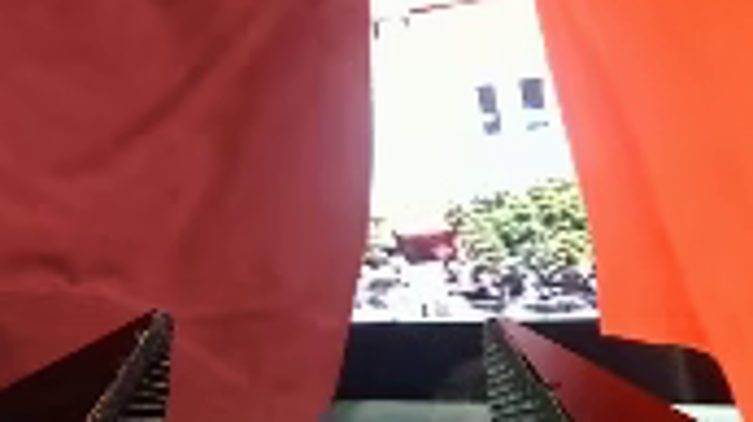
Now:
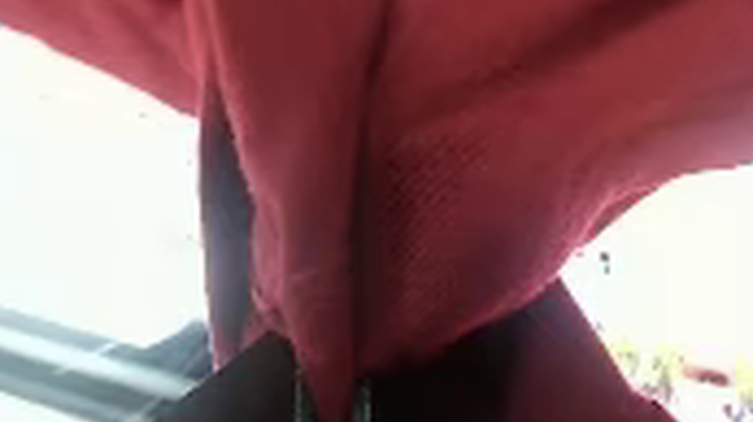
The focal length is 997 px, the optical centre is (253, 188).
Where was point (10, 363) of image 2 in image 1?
out of view
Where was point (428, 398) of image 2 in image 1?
on the gripper
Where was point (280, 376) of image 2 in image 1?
on the gripper
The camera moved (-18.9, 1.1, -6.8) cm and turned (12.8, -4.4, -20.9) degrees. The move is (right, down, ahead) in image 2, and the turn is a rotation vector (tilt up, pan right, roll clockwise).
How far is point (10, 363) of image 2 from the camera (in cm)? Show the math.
Same point in image 1: out of view, so can't triangulate
Estimated depth ≈ 66.0 cm
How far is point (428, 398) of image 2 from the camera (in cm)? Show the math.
Same point in image 1: it moves with the camera, so can't triangulate
Estimated depth ≈ 12.6 cm
